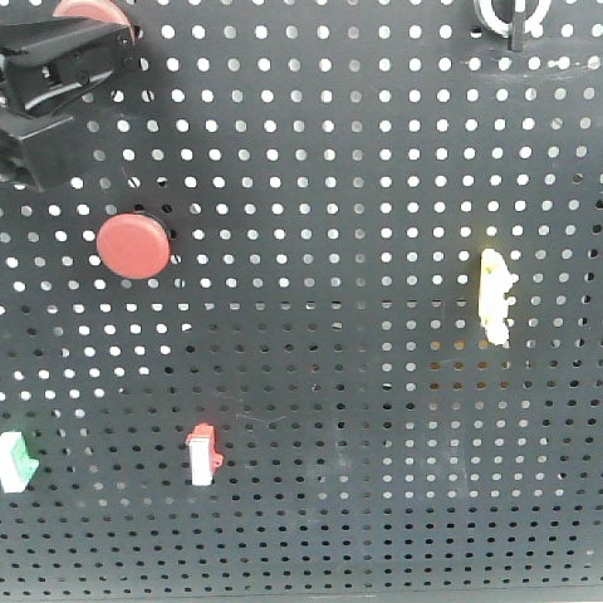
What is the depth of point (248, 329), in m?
0.394
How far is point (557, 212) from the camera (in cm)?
36.6
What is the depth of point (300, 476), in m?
0.448
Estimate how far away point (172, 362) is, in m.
0.405
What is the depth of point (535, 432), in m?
0.434
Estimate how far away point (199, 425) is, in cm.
42.6
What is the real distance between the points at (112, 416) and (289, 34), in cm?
27.6
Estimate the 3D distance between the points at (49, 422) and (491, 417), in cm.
30.2
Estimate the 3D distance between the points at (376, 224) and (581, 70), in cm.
14.0
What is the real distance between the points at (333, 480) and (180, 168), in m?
0.241
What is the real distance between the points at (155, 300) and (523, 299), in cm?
23.0
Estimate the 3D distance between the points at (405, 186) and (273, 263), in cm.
9.2
